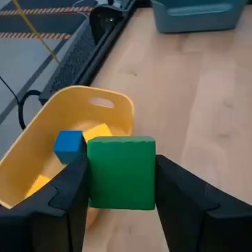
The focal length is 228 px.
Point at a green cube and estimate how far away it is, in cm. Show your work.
Position in the image: (121, 173)
Endpoints: (121, 136), (121, 208)
Apparent size = 208 - 136 = 72 px
Physical size ~ 3.0 cm
Depth = focal length * physical size / apparent size = 228 * 3.0 / 72 = 9.5 cm
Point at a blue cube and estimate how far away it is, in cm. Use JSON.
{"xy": [68, 143], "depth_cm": 25.5}
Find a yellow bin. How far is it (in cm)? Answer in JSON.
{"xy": [38, 157], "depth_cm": 26.2}
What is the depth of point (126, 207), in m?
0.095
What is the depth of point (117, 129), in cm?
28.5
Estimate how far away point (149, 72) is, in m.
0.351
